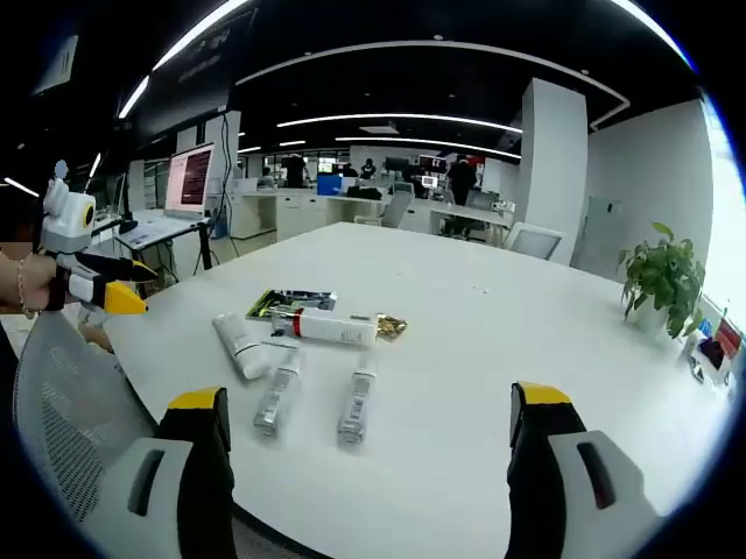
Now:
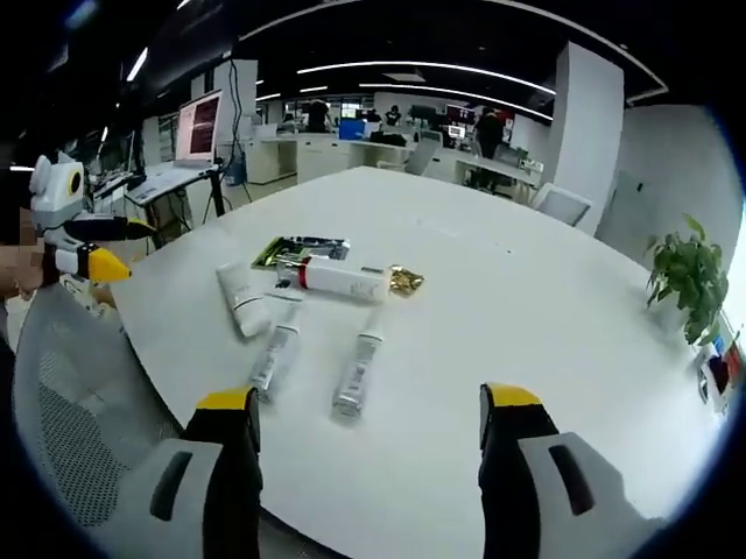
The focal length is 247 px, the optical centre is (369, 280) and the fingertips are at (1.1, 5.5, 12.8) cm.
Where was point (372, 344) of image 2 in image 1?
[367, 380]
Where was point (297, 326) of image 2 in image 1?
[297, 369]
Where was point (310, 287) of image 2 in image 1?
[304, 335]
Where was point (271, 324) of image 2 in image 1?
[270, 368]
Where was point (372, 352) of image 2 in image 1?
[367, 387]
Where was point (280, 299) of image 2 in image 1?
[276, 347]
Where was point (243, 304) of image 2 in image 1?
[242, 350]
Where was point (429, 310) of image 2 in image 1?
[414, 350]
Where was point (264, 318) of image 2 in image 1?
[264, 363]
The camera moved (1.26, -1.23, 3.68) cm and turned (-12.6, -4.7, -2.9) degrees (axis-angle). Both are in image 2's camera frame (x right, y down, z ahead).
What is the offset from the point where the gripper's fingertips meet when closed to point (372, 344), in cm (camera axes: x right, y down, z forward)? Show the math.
Same point in image 1: (367, 380)
Lens distortion: too large to triangulate
Depth by eye ≈ 24.9 cm
Right of the camera = (x - centre x) × depth / focal length = (372 - 369) × 24.9 / 247 = 0.3 cm
Down from the camera = (y - centre y) × depth / focal length = (344 - 280) × 24.9 / 247 = 6.5 cm
From the fingertips = (right, down, depth) - fingertips = (0.3, 6.5, 24.9) - (1.1, 5.5, 12.8) = (-0.8, 1.0, 12.1) cm
Between the fingers? no
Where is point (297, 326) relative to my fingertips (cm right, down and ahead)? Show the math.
Same point in image 1: (297, 369)
Lens distortion: too large to triangulate
Depth by eye ≈ 26.7 cm
Right of the camera ≈ -8.0 cm
Down from the camera ≈ 5.2 cm
From the fingertips = (right, down, depth) - fingertips = (-8.0, 5.2, 26.7) - (1.1, 5.5, 12.8) = (-9.1, -0.3, 13.9) cm
Between the fingers? no
